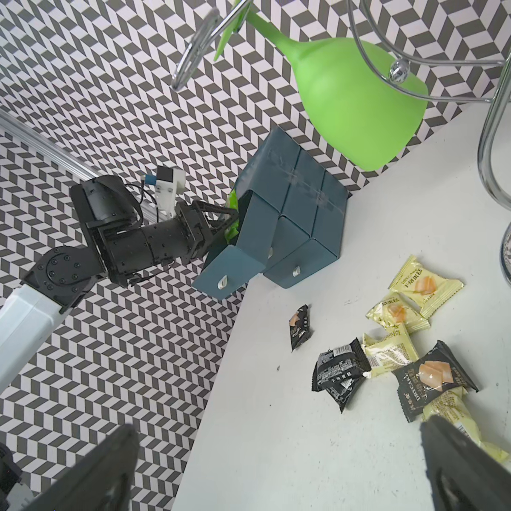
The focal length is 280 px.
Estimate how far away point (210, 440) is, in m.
0.62
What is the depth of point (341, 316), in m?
0.46
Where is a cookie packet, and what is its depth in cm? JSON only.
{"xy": [416, 282], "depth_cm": 35.6}
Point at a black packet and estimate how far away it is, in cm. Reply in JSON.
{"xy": [438, 369], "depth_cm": 27.8}
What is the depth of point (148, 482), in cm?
71.6
